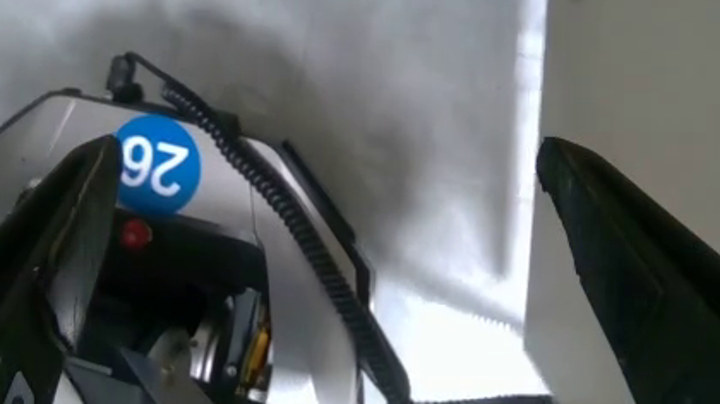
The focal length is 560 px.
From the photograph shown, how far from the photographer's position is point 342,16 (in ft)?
2.406

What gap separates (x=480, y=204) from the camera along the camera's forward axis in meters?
0.768

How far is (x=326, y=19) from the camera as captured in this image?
734 mm

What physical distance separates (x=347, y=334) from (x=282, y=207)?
0.143 meters

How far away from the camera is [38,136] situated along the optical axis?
52.5cm

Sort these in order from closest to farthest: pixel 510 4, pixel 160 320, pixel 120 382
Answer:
pixel 120 382
pixel 160 320
pixel 510 4

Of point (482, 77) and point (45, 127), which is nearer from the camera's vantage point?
point (45, 127)

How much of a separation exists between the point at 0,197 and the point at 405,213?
0.491m

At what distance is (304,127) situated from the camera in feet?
2.494

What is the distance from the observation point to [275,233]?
0.525 metres

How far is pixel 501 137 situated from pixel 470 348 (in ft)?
0.960

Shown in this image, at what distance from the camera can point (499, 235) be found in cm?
77.3

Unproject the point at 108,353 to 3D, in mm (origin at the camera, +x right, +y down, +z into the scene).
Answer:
(-170, 103, 368)

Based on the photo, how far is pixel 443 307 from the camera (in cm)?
79.6

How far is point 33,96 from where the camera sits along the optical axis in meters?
0.758

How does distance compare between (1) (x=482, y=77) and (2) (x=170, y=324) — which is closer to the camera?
(2) (x=170, y=324)

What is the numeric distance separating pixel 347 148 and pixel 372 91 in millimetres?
83

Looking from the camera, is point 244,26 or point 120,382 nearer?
point 120,382

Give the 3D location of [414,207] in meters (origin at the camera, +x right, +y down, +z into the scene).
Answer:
(0.070, 0.007, 0.773)

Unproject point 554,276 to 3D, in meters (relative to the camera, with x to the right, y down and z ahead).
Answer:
(0.189, 0.072, 0.583)

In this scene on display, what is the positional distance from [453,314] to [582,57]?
408 millimetres

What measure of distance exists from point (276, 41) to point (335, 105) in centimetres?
11.7

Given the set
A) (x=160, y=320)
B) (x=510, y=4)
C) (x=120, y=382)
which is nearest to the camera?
(x=120, y=382)
